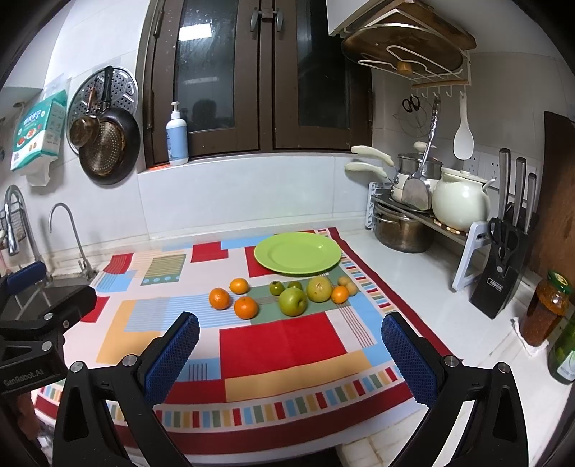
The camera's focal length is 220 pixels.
(1) Q: distance between the green apple at (292, 302) and the colourful patchwork cloth at (272, 380)?
Solution: That's roughly 14 cm.
(2) For a 3 cm opening, is the green apple at (292, 302) narrow enough?
Solution: No
(3) Give the depth of the colourful patchwork cloth relative to the camera.
Solution: 26 cm.
(4) Distance of the soap bottle from the lens?
Solution: Maybe 48 cm.
(5) Work out how far the green apple at (292, 302) is from the camera's viewpoint.
Solution: The green apple at (292, 302) sits about 36 cm away.
